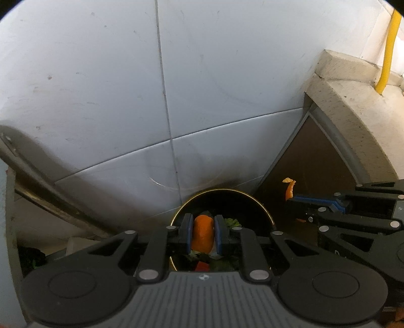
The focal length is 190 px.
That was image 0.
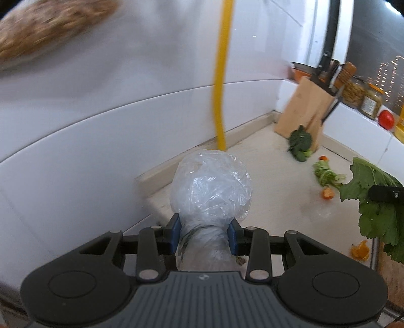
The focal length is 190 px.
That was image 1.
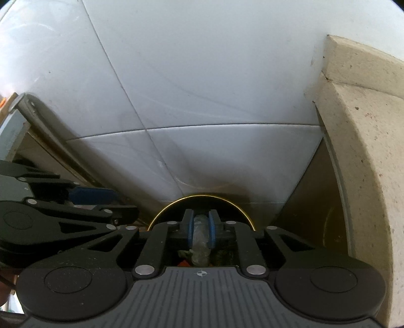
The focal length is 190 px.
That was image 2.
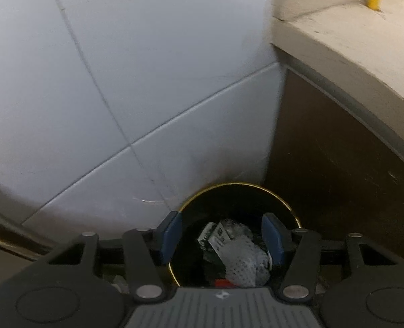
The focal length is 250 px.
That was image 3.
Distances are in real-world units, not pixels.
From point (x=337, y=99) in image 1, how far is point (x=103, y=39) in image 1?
Approximately 55.2 centimeters.
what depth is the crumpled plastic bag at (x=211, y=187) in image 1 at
About 13.9 centimeters from the camera.
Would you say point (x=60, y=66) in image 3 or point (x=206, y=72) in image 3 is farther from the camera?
Point (x=206, y=72) in image 3, by depth.
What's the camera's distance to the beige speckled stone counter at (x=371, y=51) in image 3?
Approximately 19.9 centimeters.
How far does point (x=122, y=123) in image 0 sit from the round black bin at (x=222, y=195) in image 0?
Roughly 30.0 centimeters in a straight line.
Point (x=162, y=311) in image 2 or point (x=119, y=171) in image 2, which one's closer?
The closer one is point (x=162, y=311) in image 2.
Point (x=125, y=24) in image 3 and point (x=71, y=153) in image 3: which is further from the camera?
That's point (x=71, y=153) in image 3.
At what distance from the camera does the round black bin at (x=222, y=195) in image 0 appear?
Roughly 42.5 centimeters from the viewpoint.
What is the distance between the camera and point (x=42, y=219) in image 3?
24.8 centimeters from the camera.
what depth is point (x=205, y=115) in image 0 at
It's 20.9 centimeters away.
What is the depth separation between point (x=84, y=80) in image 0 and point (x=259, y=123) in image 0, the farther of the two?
I'd say 15.1 centimeters.
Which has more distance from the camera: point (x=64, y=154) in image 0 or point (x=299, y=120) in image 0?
Point (x=299, y=120) in image 0 sits farther back.
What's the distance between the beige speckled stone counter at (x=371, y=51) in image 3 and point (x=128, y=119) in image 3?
It comes to 26.4 centimeters.
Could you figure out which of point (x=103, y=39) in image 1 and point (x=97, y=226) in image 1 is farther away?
Point (x=97, y=226) in image 1 sits farther back.
